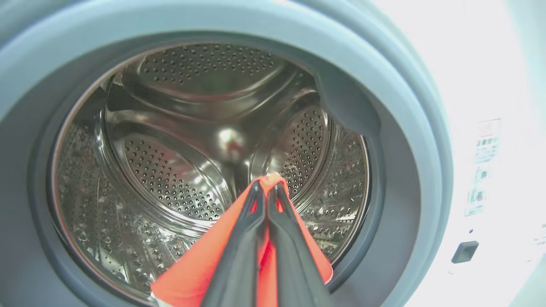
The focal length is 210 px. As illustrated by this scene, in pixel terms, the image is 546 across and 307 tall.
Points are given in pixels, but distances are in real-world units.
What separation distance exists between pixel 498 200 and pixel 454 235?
0.148ft

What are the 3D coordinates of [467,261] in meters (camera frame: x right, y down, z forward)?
(0.182, 0.092, 0.188)

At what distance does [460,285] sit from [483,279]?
0.021 m

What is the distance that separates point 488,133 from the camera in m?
0.141

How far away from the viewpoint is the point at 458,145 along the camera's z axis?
0.481 ft

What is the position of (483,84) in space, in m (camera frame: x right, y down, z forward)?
(0.134, -0.052, 0.126)

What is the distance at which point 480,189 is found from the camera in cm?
16.1

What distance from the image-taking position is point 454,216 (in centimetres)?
17.7

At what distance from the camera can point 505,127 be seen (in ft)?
0.451

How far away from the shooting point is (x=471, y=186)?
0.527 ft

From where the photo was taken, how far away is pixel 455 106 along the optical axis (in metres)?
0.132

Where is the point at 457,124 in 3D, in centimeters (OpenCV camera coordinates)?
(12.5, -2.8, 13.8)

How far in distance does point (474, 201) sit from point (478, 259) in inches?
2.54

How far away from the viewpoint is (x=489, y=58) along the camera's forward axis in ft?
0.395

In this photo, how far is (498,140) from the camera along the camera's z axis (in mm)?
142

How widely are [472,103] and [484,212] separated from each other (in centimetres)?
10.1
